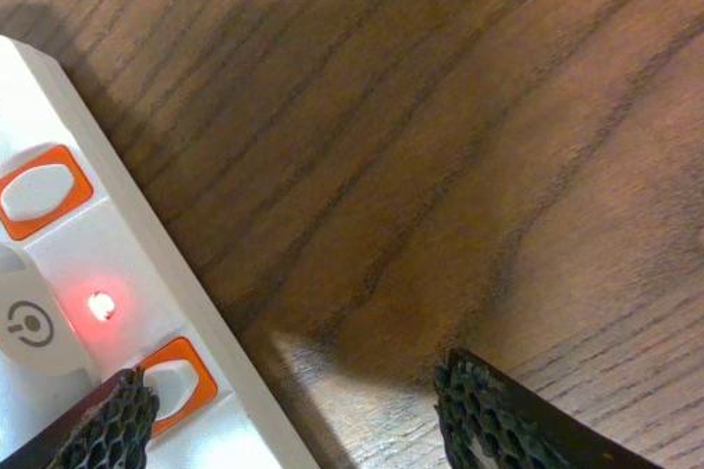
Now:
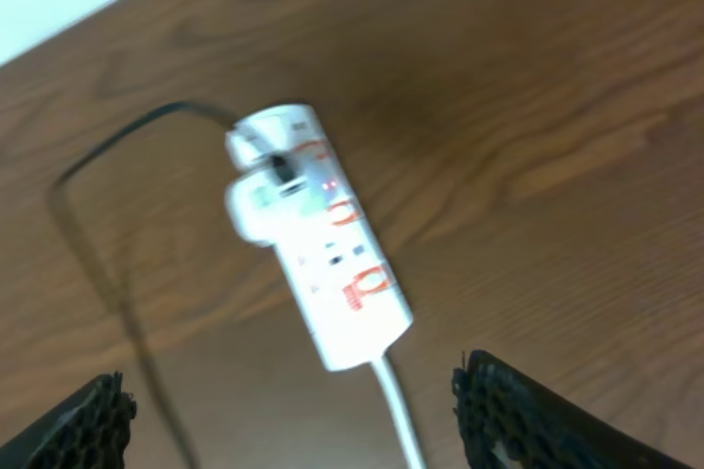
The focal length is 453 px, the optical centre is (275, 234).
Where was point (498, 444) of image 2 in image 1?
on the gripper
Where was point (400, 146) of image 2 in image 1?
[317, 108]
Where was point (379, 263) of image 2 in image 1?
out of view
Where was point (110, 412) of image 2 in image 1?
on the gripper
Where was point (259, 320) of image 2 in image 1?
out of view
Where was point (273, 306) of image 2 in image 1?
out of view
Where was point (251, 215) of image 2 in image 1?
out of view
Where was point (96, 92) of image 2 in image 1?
out of view
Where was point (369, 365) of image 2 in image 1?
out of view
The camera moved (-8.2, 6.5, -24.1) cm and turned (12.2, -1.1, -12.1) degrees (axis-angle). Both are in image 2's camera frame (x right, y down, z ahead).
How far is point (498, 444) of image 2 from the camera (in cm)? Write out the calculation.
Match in image 1: it moves with the camera, so can't triangulate
Depth ≈ 7.5 cm
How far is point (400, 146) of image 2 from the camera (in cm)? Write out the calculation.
Match in image 1: (317, 108)
Lens distortion: small
With the camera's turn undone = (317, 108) rotated by (-12.2, 1.1, 12.1) degrees = (339, 219)
Parallax in y = 219 − 146 = 73 px
Pixels from centre = 219 − 234 = -15 px
Depth = (focal length × move down − pixels from centre × move ahead) ÷ parallax = (453 × 6.5 − (-15) × (-24.1)) ÷ 73 = (2944.5 − 361.5) ÷ 73 = 2583 ÷ 73 = 35.4 cm
